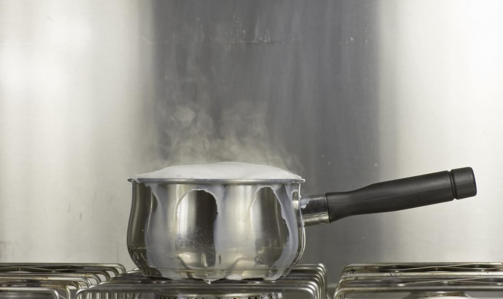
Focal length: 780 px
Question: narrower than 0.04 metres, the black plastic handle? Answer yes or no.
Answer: Yes

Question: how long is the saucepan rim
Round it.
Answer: 0.16 metres

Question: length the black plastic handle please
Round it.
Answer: 0.14 metres

